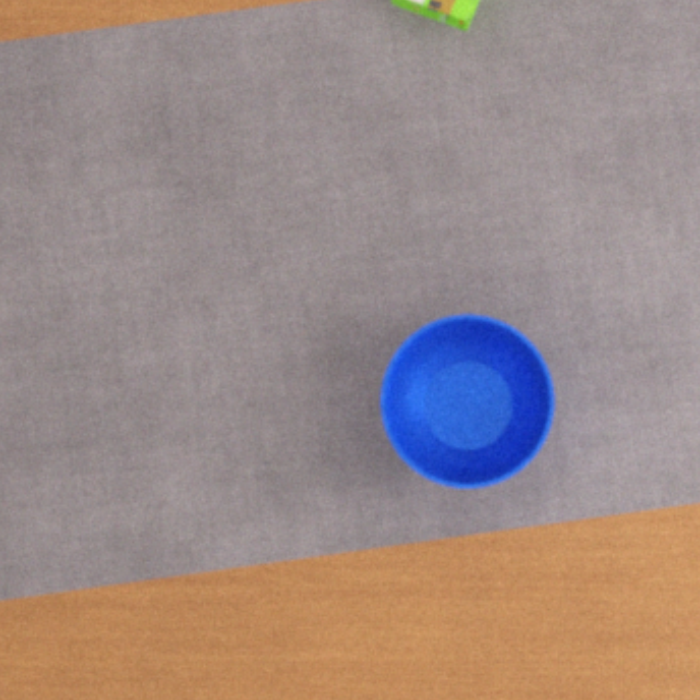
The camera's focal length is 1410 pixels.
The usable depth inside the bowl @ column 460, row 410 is 45 millimetres.
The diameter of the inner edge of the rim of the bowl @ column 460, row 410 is 100 millimetres.
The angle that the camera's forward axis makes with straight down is 8°.
